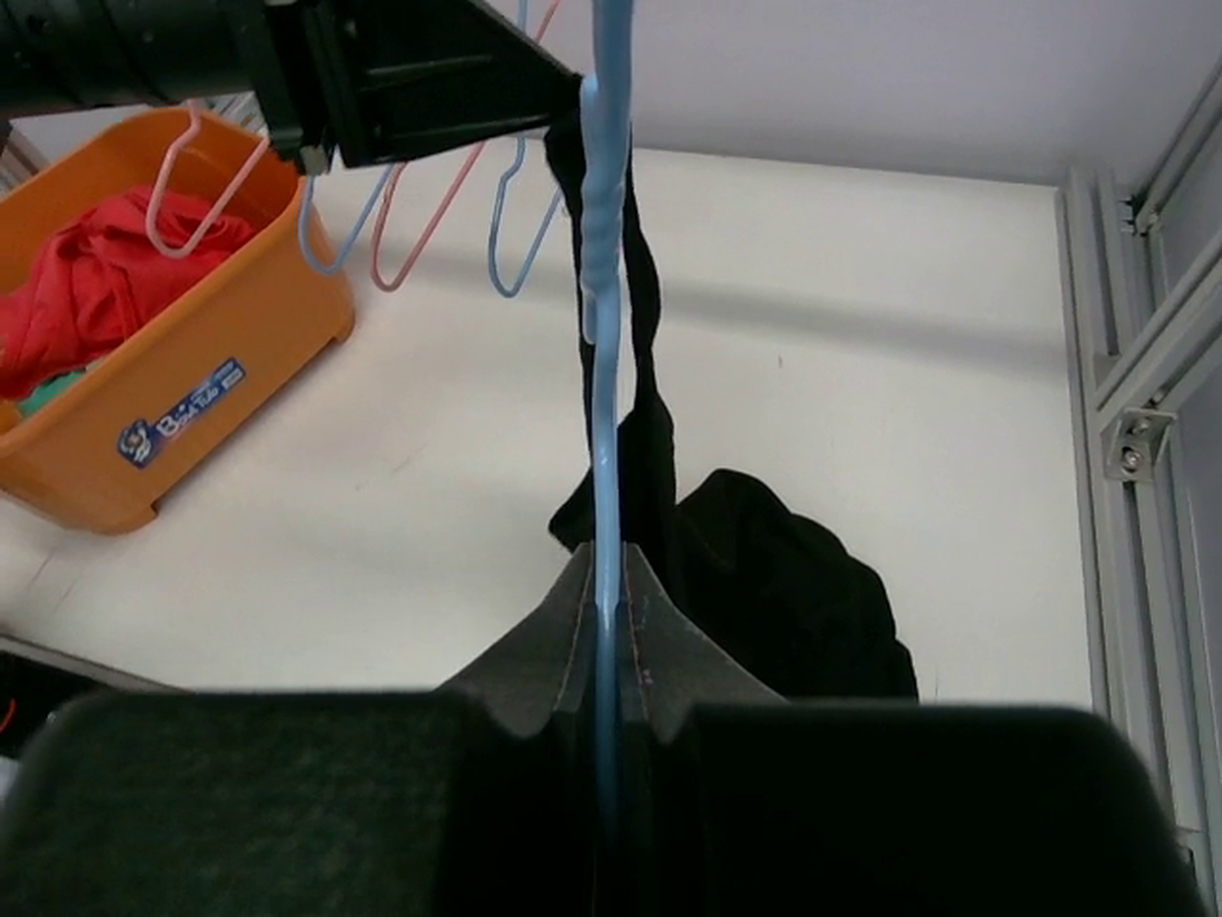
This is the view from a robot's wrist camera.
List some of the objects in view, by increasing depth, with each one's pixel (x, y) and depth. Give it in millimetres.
orange plastic basket: [100, 457]; 589 mm
red cloth: [98, 281]; 595 mm
green cloth: [52, 388]; 620 mm

